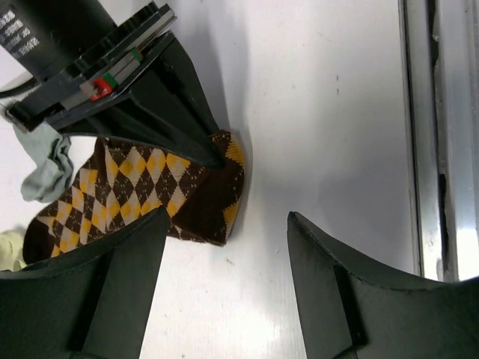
left/right shift for the sock at <150, 188> (metres; use signs: + is right) ... -0.069
fingertip plane to the sock at <150, 188> (metres) ... 0.069
